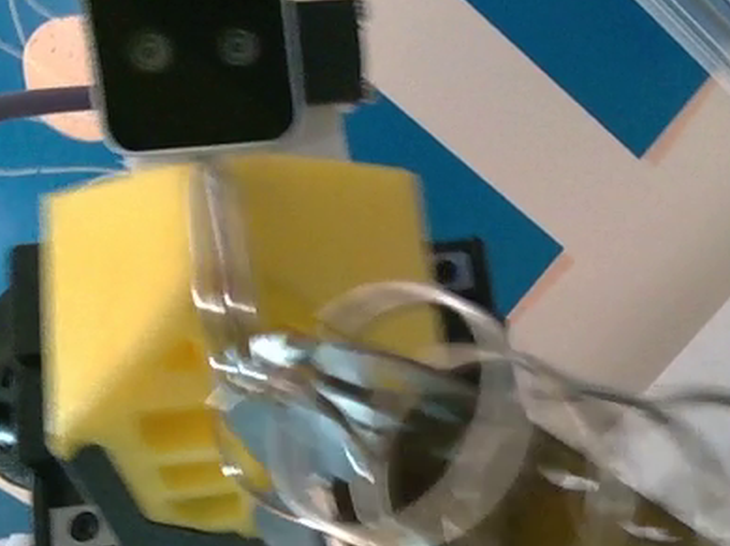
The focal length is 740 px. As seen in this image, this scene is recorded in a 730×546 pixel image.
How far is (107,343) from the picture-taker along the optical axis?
0.269 feet

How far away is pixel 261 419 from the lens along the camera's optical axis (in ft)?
0.240

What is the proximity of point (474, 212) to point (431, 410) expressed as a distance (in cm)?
64.5

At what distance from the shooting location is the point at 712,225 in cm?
70.0

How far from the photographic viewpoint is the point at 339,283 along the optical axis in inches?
3.20

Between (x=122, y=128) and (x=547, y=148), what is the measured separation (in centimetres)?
57.8

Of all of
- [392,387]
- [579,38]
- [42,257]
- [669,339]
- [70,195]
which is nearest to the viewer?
[392,387]

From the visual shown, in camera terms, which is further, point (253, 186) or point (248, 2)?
point (248, 2)

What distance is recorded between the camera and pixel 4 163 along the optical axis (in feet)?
2.272

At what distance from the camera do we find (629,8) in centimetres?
66.6

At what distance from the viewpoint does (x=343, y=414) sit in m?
0.067

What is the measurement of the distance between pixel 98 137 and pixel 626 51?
48.2 centimetres

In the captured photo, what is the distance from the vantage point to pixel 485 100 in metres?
0.682

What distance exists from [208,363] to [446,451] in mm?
29

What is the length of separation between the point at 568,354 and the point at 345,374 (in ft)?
2.261

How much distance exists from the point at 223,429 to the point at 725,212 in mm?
718

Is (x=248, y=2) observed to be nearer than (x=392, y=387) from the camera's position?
No

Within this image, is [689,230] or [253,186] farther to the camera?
[689,230]

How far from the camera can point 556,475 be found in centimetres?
6.3

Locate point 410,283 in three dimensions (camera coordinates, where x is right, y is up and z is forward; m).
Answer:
(0.006, -0.001, 0.090)

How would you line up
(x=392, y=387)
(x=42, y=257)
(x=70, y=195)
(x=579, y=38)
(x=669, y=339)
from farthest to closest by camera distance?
(x=669, y=339), (x=579, y=38), (x=42, y=257), (x=70, y=195), (x=392, y=387)

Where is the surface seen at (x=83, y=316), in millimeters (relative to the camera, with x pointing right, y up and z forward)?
(-32, -5, 86)

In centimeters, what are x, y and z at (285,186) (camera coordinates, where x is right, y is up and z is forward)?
(-0.8, 0.9, 8.1)
